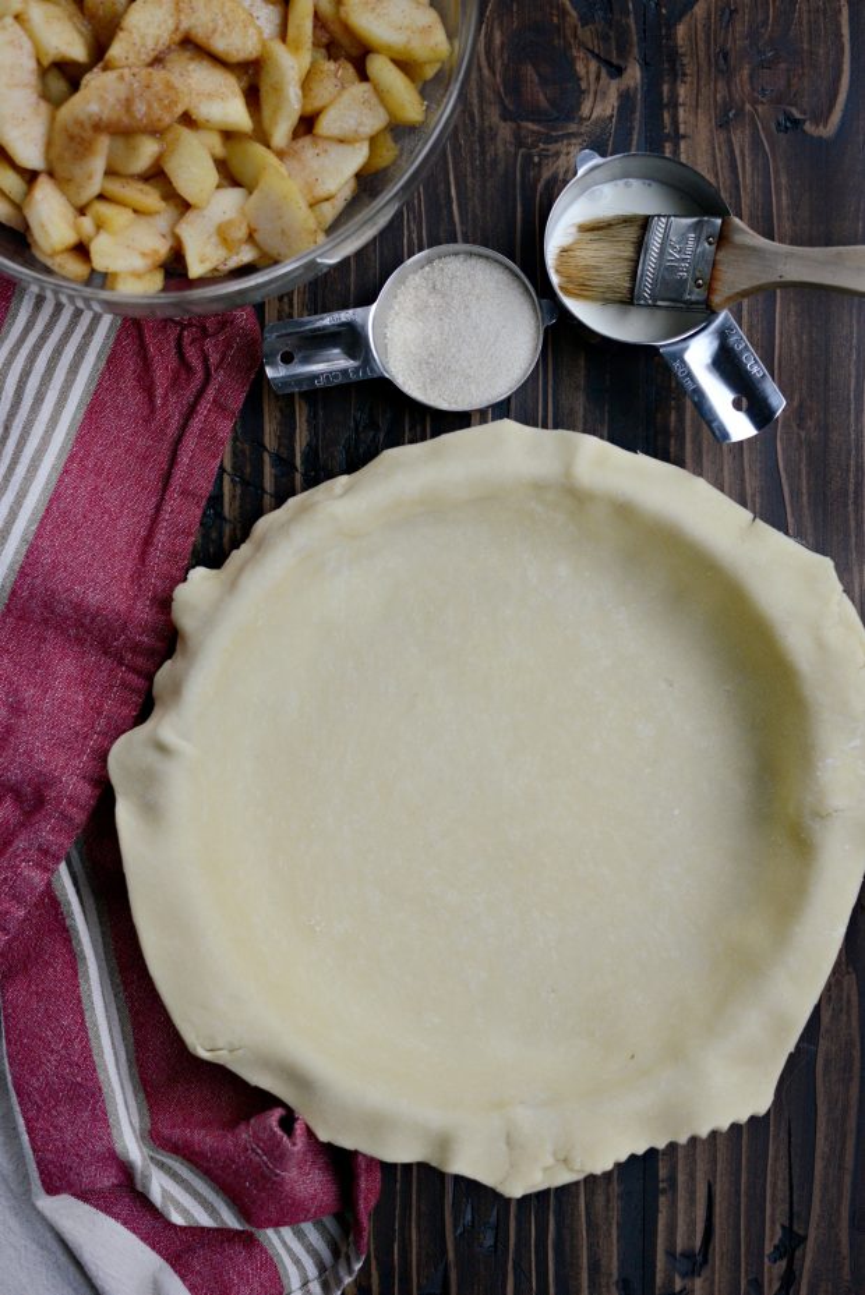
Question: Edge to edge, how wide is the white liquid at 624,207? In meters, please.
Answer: ~0.062 meters

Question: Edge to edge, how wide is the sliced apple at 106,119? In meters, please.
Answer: ~0.018 meters

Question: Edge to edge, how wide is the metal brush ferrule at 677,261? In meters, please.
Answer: ~0.035 meters

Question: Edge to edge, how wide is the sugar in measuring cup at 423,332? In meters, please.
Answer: ~0.056 meters

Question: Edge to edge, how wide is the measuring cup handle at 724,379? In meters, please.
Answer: ~0.029 meters

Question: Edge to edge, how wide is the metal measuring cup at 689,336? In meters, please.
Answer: ~0.064 meters

